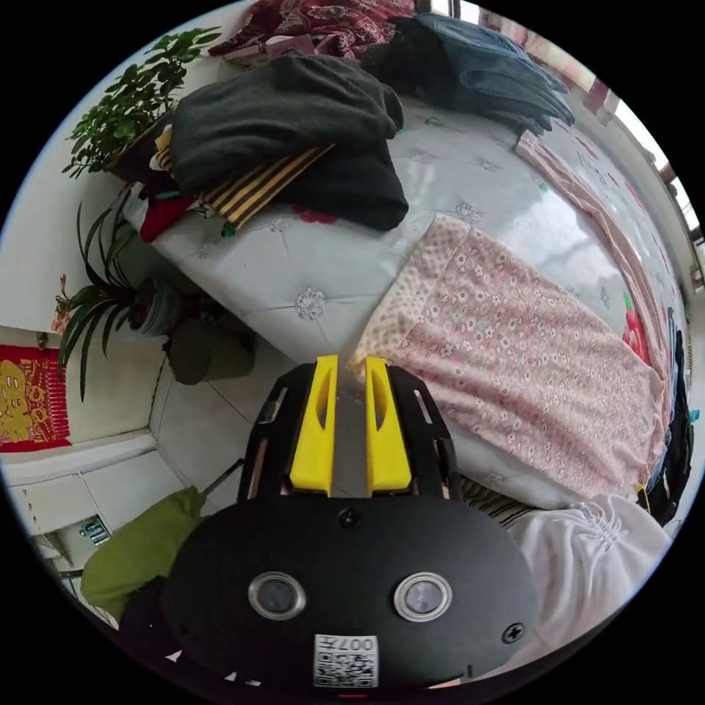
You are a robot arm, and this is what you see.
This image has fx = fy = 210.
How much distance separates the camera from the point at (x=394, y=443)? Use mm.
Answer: 74 mm
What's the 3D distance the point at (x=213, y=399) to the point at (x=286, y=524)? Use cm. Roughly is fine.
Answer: 141 cm
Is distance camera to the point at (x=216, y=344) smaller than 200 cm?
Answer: Yes
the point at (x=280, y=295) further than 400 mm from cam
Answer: No
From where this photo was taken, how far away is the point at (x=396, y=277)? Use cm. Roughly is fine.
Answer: 21 cm
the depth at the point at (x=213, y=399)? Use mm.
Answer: 1119 mm
